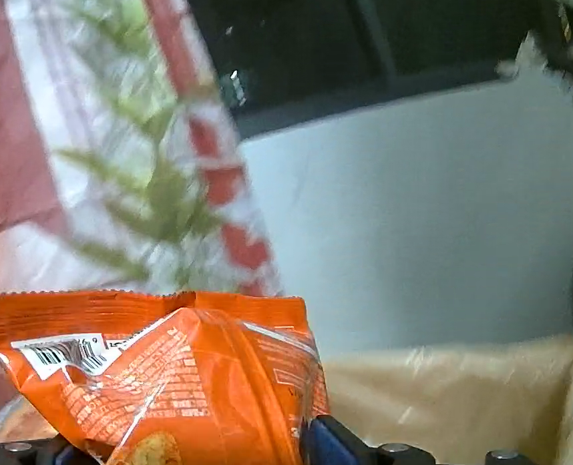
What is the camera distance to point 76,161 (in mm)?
701

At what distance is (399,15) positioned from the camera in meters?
1.450

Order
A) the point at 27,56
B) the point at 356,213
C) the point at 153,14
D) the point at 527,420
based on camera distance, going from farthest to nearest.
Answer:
1. the point at 356,213
2. the point at 153,14
3. the point at 27,56
4. the point at 527,420

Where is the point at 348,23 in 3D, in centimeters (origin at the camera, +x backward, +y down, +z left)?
(-145.0, -65.1, -20.8)

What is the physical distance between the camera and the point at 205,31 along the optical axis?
136.0 centimetres

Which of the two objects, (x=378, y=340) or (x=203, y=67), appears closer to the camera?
(x=203, y=67)

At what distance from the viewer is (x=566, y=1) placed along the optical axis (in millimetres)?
1316

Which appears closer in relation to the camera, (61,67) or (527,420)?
(527,420)

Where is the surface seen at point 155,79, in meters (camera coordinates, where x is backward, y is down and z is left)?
(-0.831, -0.275, 0.221)

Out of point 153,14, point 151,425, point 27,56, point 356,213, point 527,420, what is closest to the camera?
point 151,425

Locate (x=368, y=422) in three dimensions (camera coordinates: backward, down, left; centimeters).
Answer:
(-39.9, 15.8, -7.3)

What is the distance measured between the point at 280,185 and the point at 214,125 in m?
0.356

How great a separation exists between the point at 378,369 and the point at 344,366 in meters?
0.033

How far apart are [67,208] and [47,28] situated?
30.7cm

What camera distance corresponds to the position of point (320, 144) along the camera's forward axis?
126.0 cm

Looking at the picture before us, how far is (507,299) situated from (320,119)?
75.0 centimetres

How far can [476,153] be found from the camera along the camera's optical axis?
1346 mm

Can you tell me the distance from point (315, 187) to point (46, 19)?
29.97 inches

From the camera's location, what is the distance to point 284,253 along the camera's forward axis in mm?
1245

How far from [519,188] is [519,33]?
1.861ft

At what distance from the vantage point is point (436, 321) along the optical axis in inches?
52.82

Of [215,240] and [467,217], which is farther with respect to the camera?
[467,217]

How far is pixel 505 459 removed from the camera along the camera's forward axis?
0.083 meters
